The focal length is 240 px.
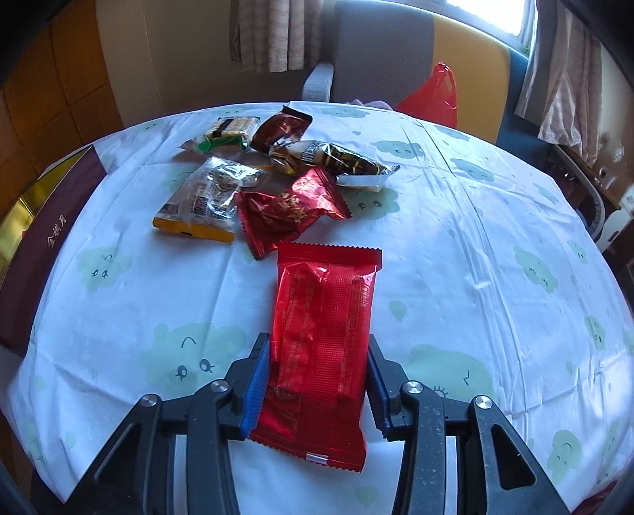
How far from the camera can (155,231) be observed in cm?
17.1

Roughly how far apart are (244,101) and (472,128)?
1.17 m

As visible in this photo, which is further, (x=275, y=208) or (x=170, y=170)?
(x=170, y=170)

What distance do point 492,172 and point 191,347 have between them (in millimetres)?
389

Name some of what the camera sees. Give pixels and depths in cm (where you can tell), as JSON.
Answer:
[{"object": "round table", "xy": [476, 246], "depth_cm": 17.1}, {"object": "flat red foil packet", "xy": [323, 337], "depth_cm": 11.0}, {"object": "grey-and-yellow chair", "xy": [380, 52]}, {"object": "red plastic bag", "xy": [432, 95], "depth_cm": 43.4}]

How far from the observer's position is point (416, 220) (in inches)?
7.25

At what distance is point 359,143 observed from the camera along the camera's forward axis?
0.25 meters

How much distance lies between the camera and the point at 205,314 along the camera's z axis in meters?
0.13

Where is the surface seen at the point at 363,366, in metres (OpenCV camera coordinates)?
(0.020, 0.038, 0.098)

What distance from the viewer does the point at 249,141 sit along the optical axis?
0.21 meters

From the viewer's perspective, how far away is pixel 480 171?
24.6 cm

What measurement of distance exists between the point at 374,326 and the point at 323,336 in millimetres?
38

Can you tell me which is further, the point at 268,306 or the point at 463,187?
the point at 463,187

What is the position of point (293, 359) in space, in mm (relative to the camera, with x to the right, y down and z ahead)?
(-10, 38, 107)

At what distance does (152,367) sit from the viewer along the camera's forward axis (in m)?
0.11

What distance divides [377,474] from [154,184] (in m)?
0.31

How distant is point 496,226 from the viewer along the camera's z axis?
188 mm
